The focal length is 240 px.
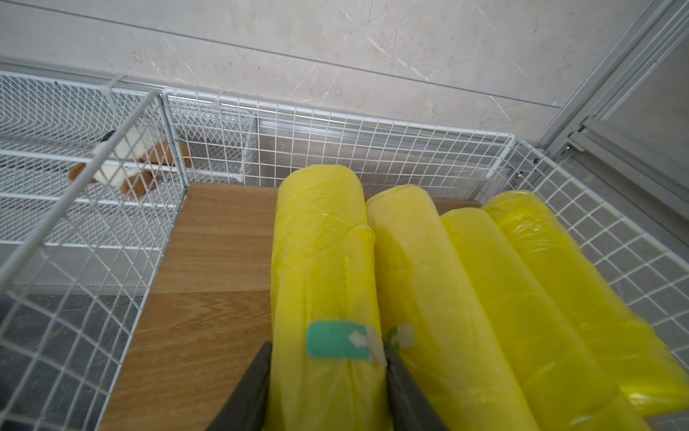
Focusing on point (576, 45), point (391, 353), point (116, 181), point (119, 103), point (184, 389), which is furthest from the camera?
point (576, 45)

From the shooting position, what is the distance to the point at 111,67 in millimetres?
263

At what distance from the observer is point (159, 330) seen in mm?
124

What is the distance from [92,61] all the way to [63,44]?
0.074ft

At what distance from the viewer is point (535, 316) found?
4.68 inches

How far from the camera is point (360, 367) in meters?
0.069

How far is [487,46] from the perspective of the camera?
0.283m

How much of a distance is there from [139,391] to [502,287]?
7.26 inches

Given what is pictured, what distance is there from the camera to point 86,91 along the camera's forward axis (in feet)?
0.808

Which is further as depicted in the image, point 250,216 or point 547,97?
point 547,97

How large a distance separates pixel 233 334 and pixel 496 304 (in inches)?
5.57

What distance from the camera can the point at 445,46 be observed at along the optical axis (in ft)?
0.913

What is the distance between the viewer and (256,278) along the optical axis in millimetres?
154

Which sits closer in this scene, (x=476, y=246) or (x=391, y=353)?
(x=391, y=353)

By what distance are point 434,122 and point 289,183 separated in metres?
0.300

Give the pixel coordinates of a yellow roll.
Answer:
(320, 241)

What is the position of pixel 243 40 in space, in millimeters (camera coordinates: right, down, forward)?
(-94, -175, 258)

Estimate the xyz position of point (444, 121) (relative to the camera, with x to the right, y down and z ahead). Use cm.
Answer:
(16.1, -12.5, 34.3)
